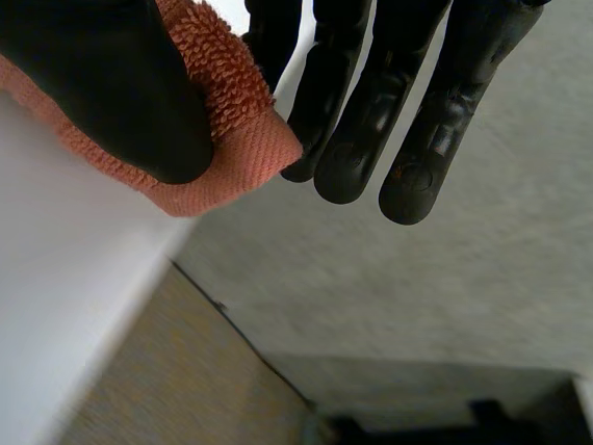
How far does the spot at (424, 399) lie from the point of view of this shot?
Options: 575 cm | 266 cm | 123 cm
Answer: 123 cm
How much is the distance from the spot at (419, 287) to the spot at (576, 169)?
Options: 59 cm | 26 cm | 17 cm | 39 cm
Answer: 39 cm
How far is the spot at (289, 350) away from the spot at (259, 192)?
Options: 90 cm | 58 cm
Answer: 58 cm
